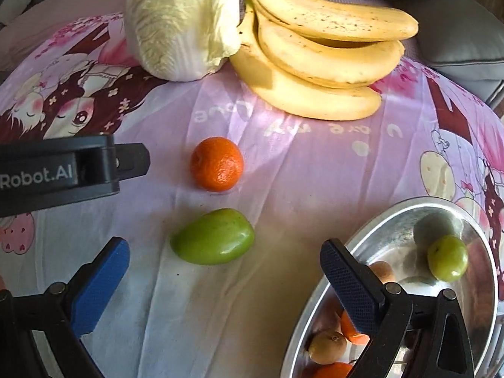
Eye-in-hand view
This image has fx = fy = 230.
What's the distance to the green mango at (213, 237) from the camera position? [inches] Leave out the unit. 5.4
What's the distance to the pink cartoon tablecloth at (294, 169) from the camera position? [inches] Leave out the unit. 7.1
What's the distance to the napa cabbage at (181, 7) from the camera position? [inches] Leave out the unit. 5.4
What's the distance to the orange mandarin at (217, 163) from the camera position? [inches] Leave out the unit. 6.2
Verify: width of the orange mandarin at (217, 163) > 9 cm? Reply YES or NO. NO
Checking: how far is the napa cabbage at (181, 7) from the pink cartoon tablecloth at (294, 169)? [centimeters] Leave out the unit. 15.5
